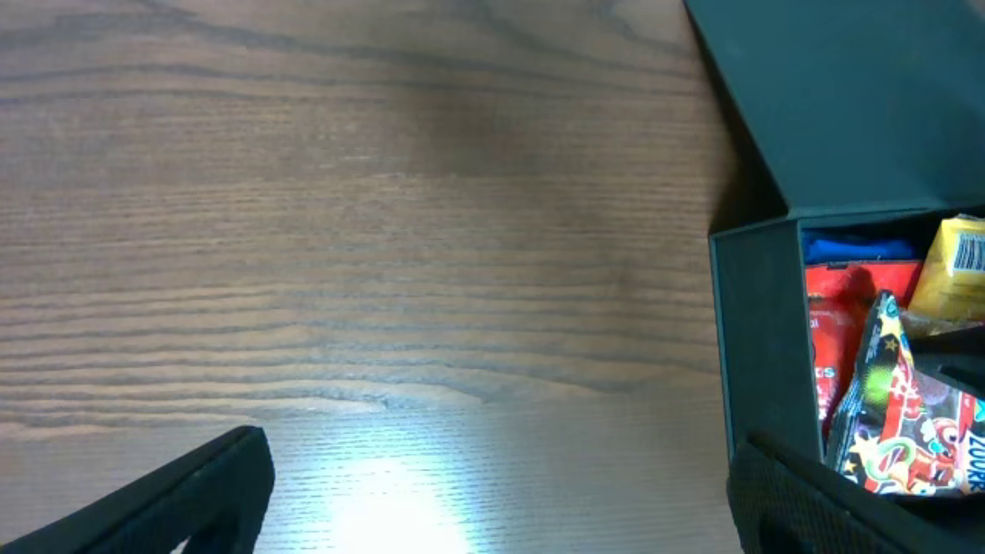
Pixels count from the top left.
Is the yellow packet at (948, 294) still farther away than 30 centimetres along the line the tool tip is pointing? no
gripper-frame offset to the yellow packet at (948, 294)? It's 9.9 inches right, 2.2 inches down and 6.8 inches forward.
